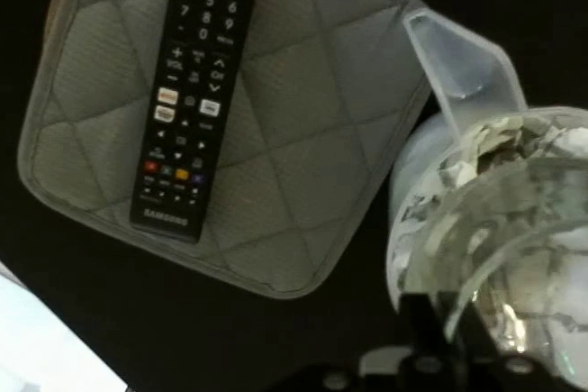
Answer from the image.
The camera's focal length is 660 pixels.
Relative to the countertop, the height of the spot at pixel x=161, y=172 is 4 centimetres.
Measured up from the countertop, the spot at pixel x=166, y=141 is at 3 centimetres.
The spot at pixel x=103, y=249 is 0 centimetres above the countertop.
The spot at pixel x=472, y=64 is 10 centimetres above the countertop.
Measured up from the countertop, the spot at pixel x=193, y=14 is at 3 centimetres.
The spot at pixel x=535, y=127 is 11 centimetres above the countertop.
